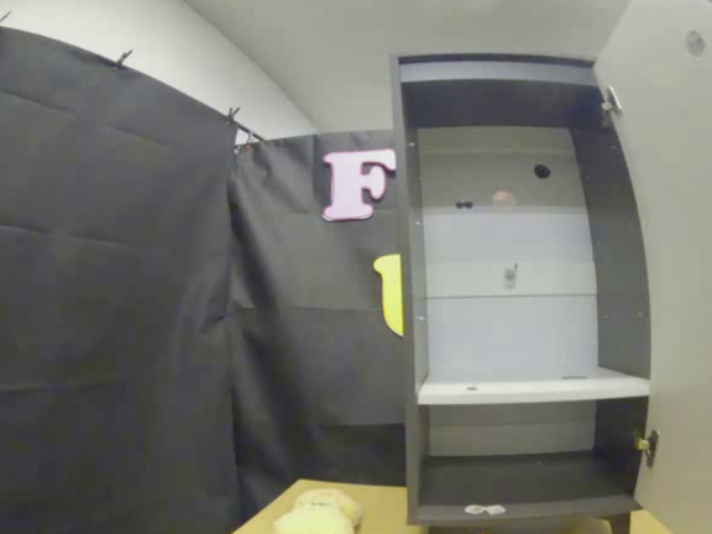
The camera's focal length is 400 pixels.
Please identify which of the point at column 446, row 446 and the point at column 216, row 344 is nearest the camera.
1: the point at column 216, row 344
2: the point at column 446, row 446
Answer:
2
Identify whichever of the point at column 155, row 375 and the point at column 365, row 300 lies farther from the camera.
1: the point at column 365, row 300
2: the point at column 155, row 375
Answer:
1
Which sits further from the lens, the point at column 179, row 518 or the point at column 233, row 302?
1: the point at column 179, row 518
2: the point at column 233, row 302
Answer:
2
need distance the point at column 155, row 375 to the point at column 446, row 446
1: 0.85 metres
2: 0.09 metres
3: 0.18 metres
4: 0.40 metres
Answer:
1
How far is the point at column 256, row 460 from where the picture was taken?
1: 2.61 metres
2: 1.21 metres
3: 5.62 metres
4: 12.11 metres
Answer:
2
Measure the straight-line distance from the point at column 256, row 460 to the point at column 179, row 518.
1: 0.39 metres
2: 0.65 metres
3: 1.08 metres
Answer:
1
